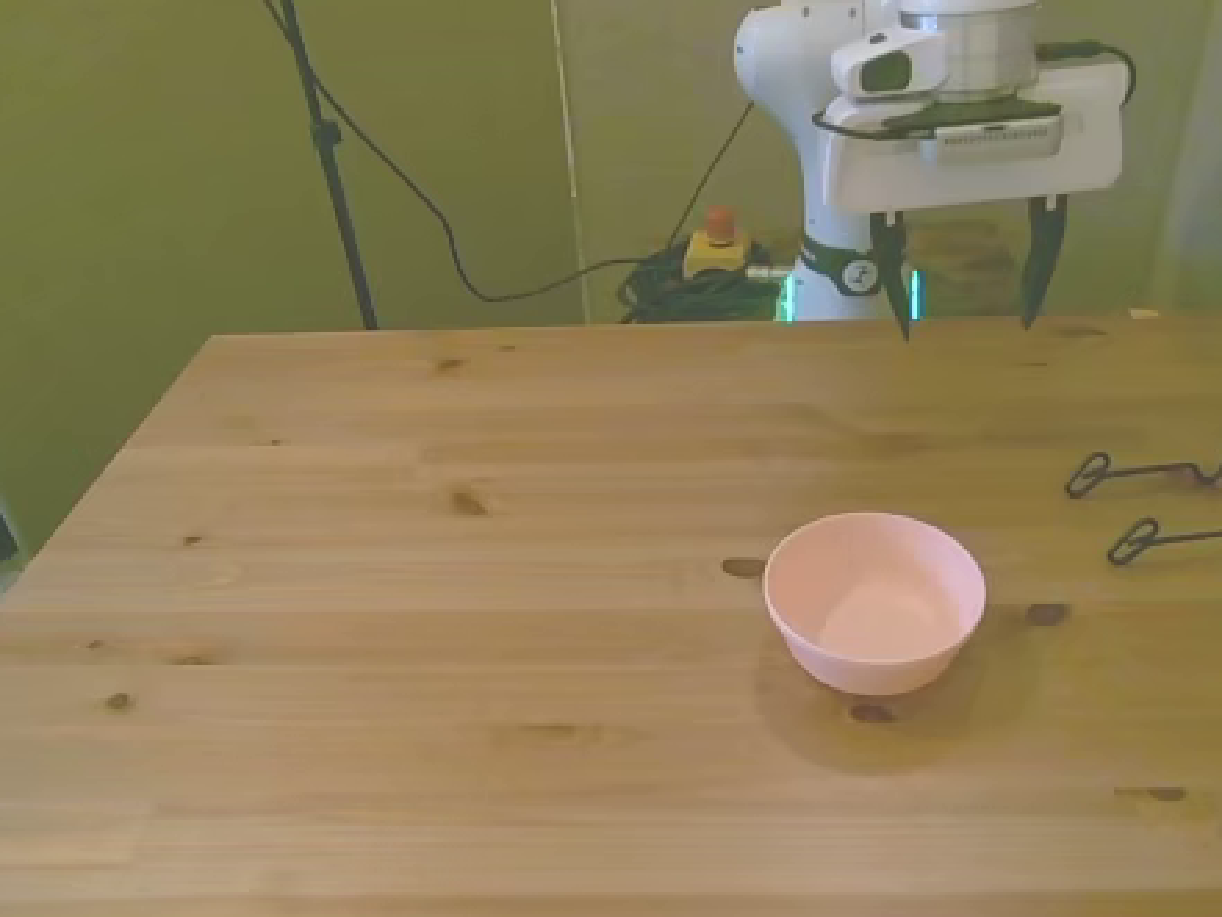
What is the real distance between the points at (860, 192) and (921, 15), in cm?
11.5
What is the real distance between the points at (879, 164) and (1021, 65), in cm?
10.4
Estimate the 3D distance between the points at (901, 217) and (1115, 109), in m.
0.147
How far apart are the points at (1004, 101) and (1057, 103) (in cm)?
3.6
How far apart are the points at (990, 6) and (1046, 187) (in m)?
0.130
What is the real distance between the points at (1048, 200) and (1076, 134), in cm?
4.7
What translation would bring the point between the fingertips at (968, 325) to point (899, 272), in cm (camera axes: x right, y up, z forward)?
-5.5, 3.4, -3.0
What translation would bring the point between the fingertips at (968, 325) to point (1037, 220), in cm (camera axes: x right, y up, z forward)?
3.5, 6.7, -4.7
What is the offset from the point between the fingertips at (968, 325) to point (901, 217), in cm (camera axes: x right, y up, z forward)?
-5.6, 6.9, -4.8
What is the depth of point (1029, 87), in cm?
68.9
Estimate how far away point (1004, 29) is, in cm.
64.9
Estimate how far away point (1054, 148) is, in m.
0.705
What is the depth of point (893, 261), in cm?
74.8
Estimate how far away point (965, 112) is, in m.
0.683
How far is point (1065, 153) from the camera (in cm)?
70.7
